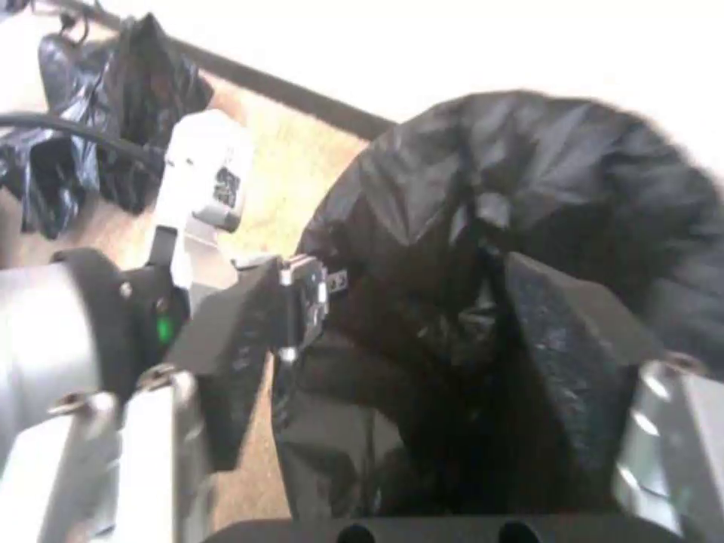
Not the pixel distance, the real one: how far is point (208,102) from point (23,158)? A rough figure will do. Answer: 33 cm.
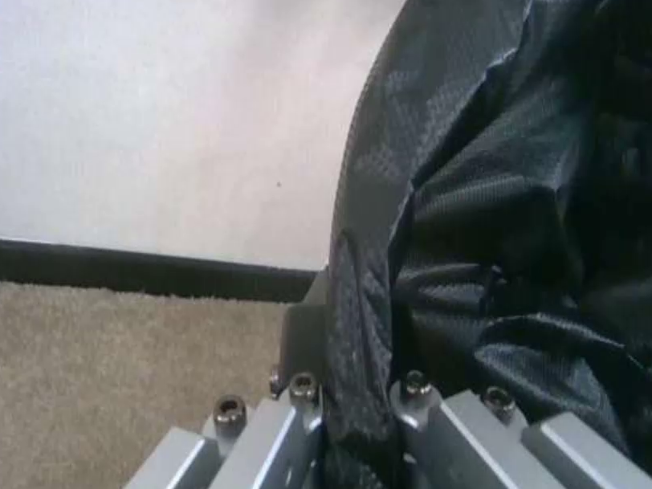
Not the pixel distance, the real one: how far is the trash bag near (363,356) from point (361,22)? A rough figure will do. Answer: 37 cm.
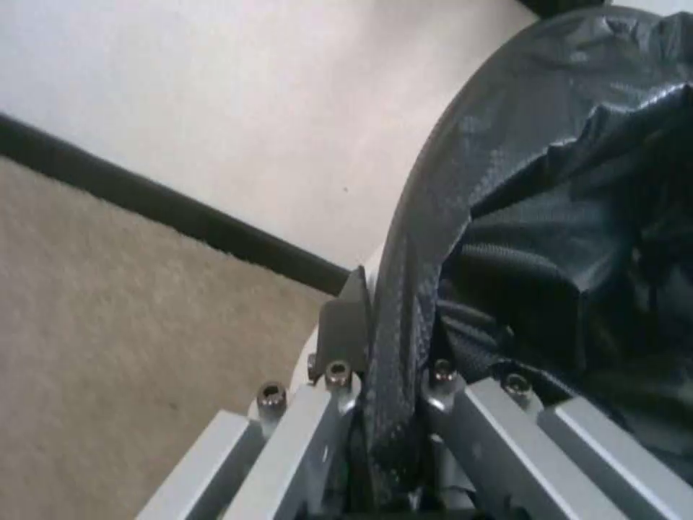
Not the pixel distance, the real one: how far is point (311,230) from point (130,478)? A rough figure will do. Answer: 34 cm.
